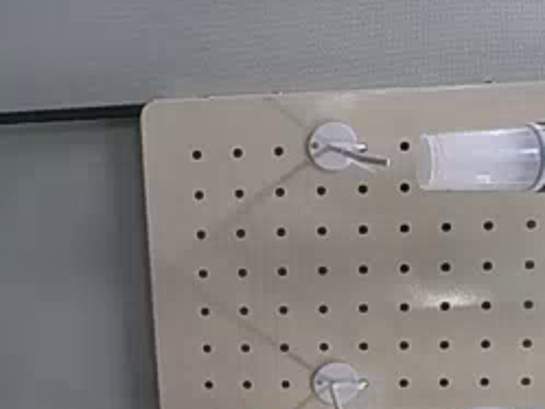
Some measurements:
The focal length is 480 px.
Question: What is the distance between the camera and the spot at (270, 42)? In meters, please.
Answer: Approximately 0.34 m

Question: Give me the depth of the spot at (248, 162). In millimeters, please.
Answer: Approximately 334 mm

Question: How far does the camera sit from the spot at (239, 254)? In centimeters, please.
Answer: Approximately 34 cm

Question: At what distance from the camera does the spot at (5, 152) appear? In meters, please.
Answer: Approximately 0.35 m

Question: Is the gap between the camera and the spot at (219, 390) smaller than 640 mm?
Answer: Yes

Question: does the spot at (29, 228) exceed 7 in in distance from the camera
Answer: Yes

